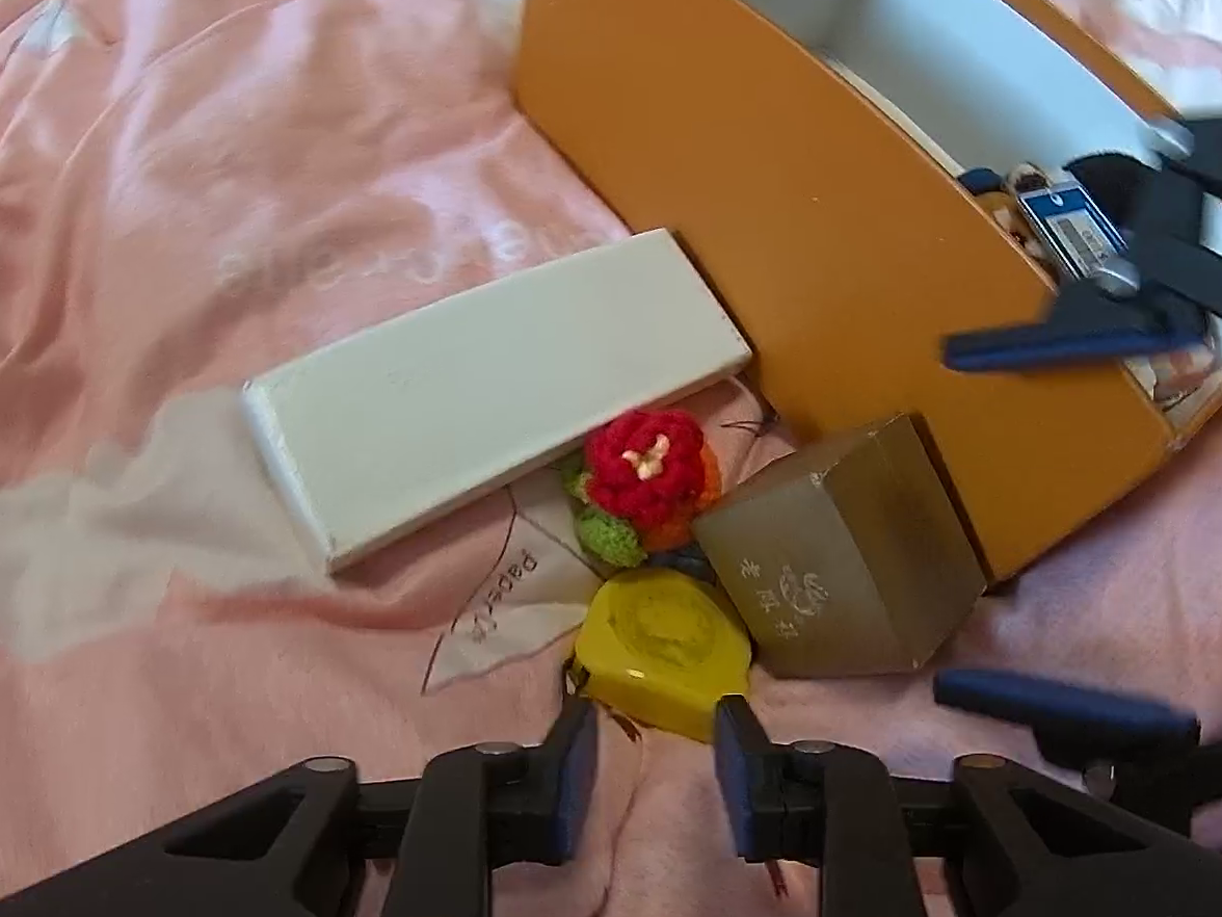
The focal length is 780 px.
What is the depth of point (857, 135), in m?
0.18
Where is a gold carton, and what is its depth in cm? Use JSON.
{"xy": [848, 553], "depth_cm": 18.9}
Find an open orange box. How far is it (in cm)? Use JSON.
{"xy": [759, 181], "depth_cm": 21.8}
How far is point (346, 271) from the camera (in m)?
0.24
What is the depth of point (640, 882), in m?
0.17
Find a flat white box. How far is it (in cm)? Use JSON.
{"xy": [488, 398], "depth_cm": 21.7}
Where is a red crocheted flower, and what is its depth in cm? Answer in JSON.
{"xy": [648, 466], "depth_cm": 21.4}
